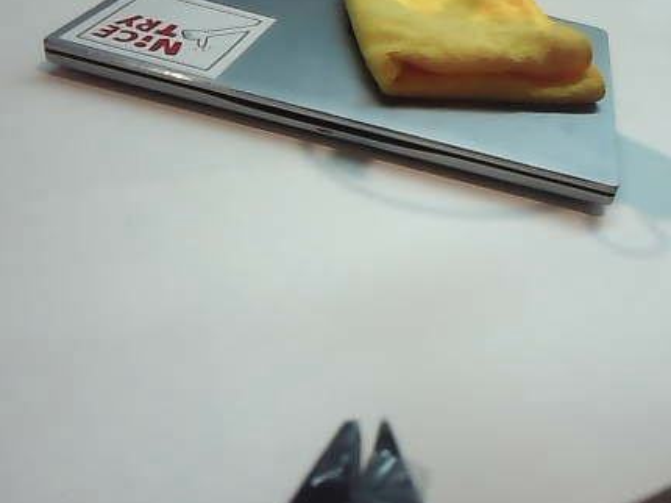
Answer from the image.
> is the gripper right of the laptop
Yes
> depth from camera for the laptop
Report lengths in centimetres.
44.4 cm
